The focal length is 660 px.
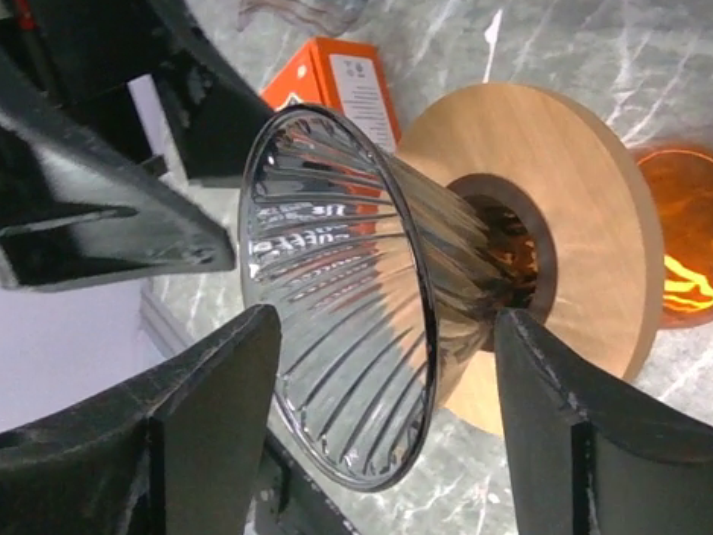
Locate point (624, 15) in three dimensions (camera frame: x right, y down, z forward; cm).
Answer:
(13.4, -12.6, 31.4)

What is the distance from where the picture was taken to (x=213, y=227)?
0.701 feet

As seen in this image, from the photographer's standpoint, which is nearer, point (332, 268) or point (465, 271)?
point (465, 271)

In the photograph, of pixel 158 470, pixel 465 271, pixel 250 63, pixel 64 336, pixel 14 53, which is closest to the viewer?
pixel 158 470

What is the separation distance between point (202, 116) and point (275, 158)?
0.087 m

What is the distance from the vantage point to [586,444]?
0.071 m

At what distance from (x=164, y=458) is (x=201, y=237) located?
0.140m

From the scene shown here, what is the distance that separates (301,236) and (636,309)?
103mm

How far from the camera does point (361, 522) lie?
1.867 ft

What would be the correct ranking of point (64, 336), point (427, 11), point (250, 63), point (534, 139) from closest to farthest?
point (534, 139)
point (427, 11)
point (250, 63)
point (64, 336)

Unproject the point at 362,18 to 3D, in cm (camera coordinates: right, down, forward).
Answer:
(0.5, -18.1, 47.4)

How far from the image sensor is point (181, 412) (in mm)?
87

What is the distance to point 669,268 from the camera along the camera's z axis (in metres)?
0.312

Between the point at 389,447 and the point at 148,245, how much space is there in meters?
0.106

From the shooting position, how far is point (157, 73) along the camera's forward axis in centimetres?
27.2

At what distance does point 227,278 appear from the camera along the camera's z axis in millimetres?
718

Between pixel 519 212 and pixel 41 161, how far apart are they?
0.501ft

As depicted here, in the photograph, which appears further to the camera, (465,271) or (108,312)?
(108,312)

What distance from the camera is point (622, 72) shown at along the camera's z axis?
31.9 cm

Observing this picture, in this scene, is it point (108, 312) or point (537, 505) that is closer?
point (537, 505)

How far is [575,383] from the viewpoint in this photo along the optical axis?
93 mm

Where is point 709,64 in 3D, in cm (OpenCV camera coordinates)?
(16.2, -9.3, 28.4)
